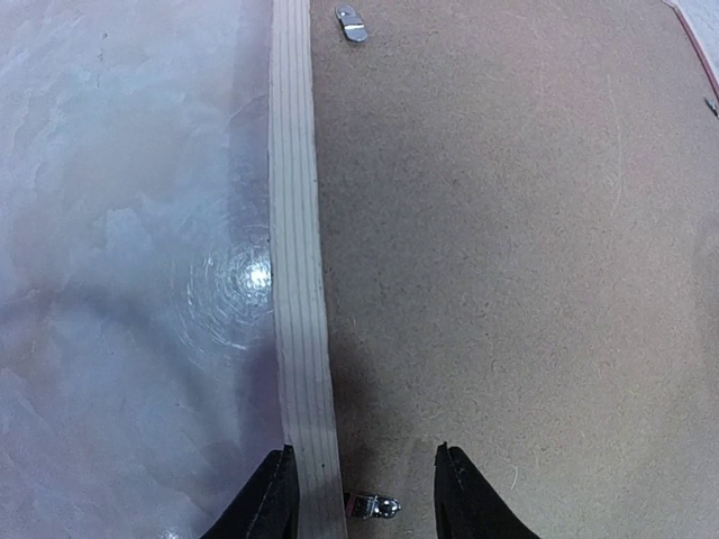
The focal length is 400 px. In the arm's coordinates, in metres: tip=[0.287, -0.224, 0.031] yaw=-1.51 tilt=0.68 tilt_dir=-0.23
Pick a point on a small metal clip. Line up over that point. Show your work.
Small metal clip: pixel (373, 506)
Where the gripper would land: (351, 449)
Offset right in the picture ≈ 0.007 m
Offset up in the picture ≈ -0.019 m
Picture right, in the arm's axes = (cos(yaw), sin(yaw)) = (cos(-1.51), sin(-1.51)) = (0.061, -0.998)
Picture up, in the arm's axes = (-sin(yaw), cos(yaw)) = (0.998, 0.061)
Move = offset right × picture right + offset up × picture up = 0.007 × (0.061, -0.998) + (-0.019) × (0.998, 0.061) = (-0.019, -0.008) m
Target = tip + move = (0.287, -0.224) + (-0.019, -0.008) = (0.268, -0.232) m
Length of the move = √((-0.019)² + (-0.008)²) = 0.021 m
Lined up before the move (within 0.02 m)? 0.021 ≥ 0.02, so no
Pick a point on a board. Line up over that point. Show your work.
Board: pixel (506, 225)
Where the gripper would land: (351, 449)
Offset right in the picture ≈ 0.057 m
Offset up in the picture ≈ 0.073 m
Picture right, in the arm's axes = (cos(yaw), sin(yaw)) = (cos(-1.51), sin(-1.51)) = (0.061, -0.998)
Picture up, in the arm's axes = (-sin(yaw), cos(yaw)) = (0.998, 0.061)
Move = offset right × picture right + offset up × picture up = 0.057 × (0.061, -0.998) + 0.073 × (0.998, 0.061) = (0.076, -0.052) m
Target = tip + move = (0.287, -0.224) + (0.076, -0.052) = (0.363, -0.276) m
Length of the move = √(0.076² + (-0.052)²) = 0.092 m
Lined up before the move (within 0.02 m)? 0.092 ≥ 0.02, so no
